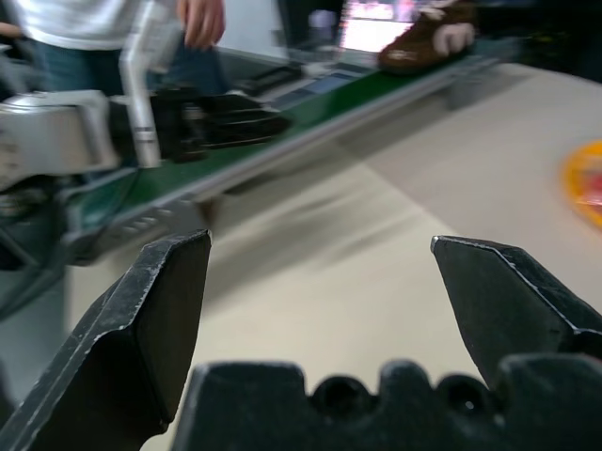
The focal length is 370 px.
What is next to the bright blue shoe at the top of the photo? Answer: The shoe is brown, not blue, and a lit screen is next to it.
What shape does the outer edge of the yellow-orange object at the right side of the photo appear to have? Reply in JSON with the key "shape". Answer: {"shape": "round"}
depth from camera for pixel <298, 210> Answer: Approximately 45.4 cm
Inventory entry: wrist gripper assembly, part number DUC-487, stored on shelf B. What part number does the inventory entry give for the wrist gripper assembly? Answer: DUC-487
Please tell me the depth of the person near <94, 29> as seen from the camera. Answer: Approximately 80.3 cm
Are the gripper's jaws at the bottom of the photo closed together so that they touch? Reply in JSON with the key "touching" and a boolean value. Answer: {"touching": false}
